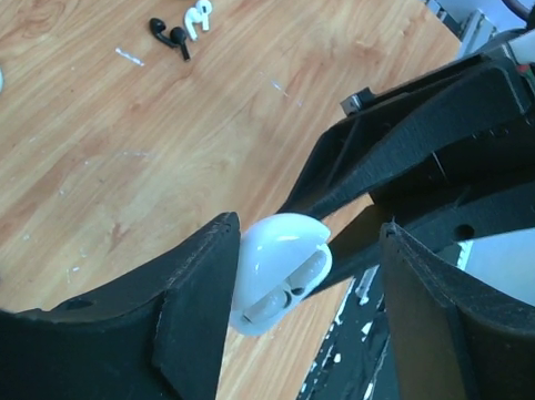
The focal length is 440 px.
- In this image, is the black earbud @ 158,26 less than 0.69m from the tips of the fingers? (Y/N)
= Y
